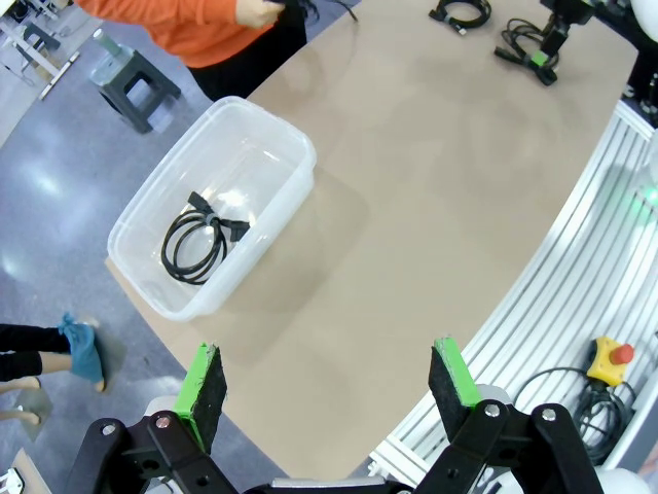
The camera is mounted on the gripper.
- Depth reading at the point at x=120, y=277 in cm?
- 64.5 centimetres
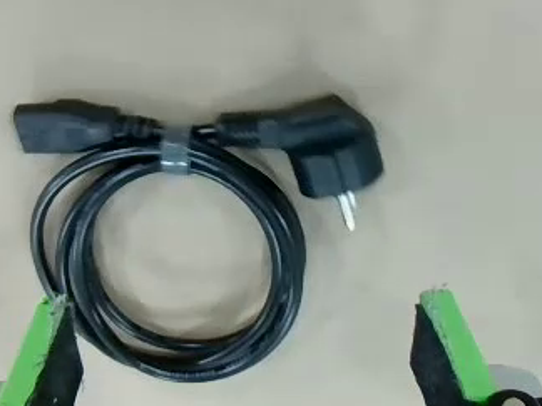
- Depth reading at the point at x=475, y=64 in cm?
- 25.4 centimetres
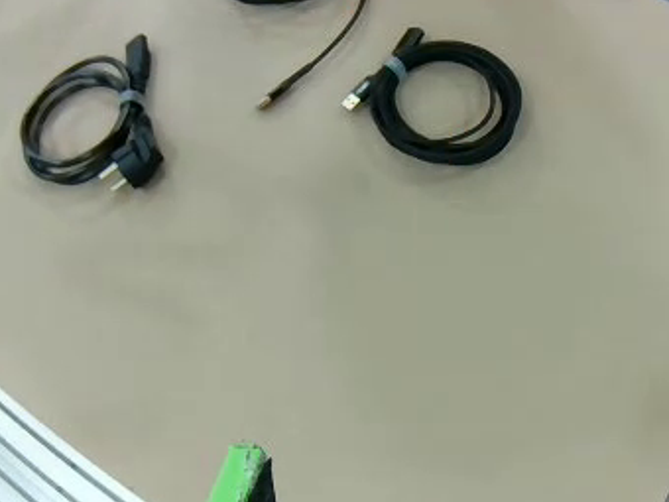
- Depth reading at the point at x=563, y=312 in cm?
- 50.8 centimetres
